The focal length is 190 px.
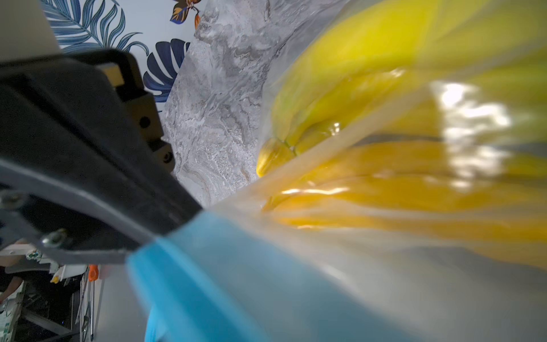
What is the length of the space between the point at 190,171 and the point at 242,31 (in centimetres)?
28.4

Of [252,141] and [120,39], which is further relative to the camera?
[120,39]

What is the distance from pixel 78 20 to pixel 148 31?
0.14 metres

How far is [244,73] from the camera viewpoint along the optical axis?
1.147 feet

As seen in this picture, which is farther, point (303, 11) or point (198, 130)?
point (198, 130)

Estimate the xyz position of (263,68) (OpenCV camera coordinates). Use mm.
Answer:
(-3, -153, 318)

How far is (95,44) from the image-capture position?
0.48 metres

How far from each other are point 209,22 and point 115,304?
0.72 metres

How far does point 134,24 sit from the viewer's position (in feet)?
1.68

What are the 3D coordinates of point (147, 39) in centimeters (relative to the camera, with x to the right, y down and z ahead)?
(-33.2, -33.7, 53.8)

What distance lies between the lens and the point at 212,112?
0.39 metres

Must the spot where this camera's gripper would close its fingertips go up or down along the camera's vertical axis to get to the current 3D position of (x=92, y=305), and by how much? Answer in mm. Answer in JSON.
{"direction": "down", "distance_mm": 352}

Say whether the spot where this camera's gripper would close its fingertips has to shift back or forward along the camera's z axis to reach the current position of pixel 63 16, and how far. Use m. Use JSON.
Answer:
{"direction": "forward", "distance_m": 0.338}

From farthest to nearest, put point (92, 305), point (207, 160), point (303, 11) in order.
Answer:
point (92, 305)
point (207, 160)
point (303, 11)

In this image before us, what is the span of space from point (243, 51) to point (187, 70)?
0.769 feet

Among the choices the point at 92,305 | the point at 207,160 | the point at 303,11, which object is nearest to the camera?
the point at 303,11

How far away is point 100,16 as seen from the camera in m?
0.47

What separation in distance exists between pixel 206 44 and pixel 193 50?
0.06 meters

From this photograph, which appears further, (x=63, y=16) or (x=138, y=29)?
(x=138, y=29)

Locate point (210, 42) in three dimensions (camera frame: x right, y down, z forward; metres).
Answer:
(-0.134, -0.285, 0.467)

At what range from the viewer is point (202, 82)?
0.45m

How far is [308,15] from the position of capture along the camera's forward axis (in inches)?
10.98

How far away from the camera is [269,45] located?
32.1cm

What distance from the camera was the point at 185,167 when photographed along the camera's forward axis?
0.42m

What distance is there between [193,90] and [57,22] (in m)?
0.33

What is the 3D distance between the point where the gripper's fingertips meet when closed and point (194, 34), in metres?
0.63

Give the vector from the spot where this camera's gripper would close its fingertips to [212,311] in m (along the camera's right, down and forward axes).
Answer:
(-0.014, -0.016, -0.046)
